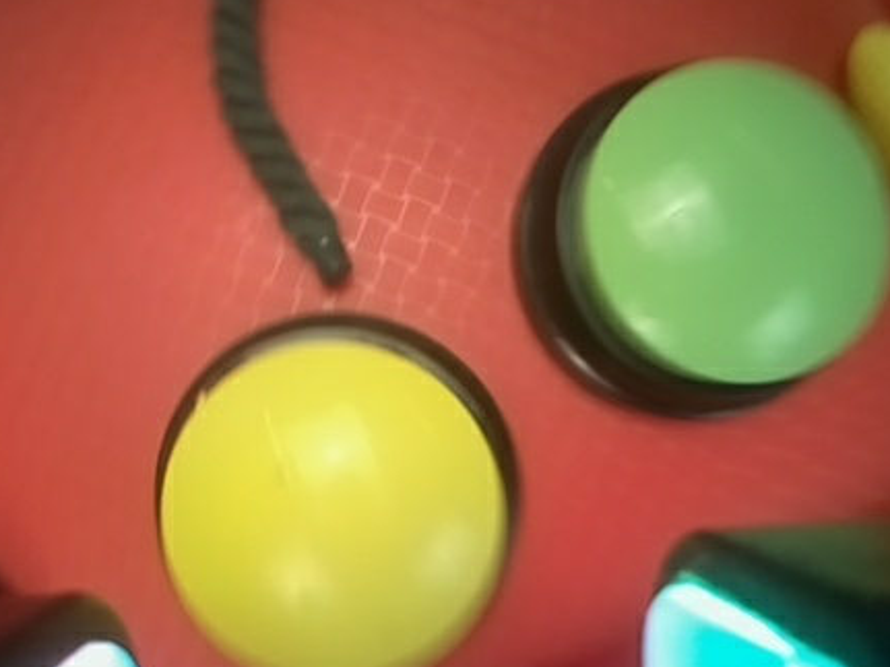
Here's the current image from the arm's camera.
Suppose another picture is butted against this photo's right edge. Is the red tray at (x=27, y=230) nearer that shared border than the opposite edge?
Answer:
no
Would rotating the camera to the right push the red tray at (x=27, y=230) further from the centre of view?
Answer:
yes
